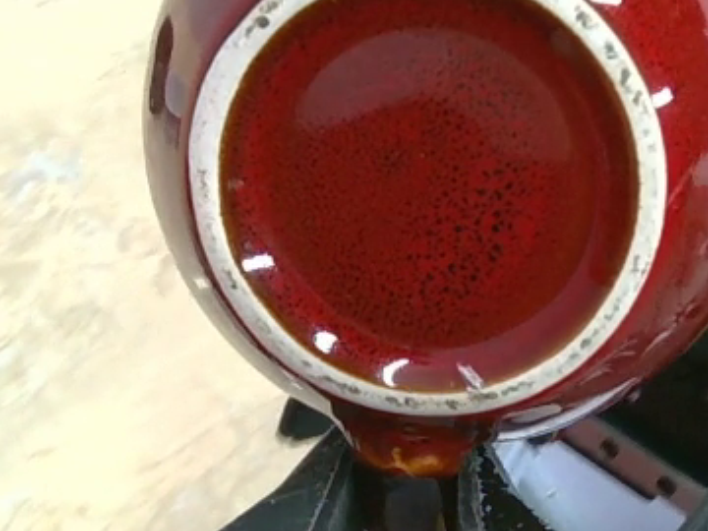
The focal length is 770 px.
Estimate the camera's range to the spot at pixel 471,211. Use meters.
Around 0.096 m.
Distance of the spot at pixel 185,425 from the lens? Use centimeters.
That's 57.6 cm.
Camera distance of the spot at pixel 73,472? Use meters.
Roughly 0.511 m.
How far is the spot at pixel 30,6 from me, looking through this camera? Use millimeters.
657 mm or so.
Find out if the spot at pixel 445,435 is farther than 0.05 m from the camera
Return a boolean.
true
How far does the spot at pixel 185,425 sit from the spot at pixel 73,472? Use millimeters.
Straight line: 88 mm.
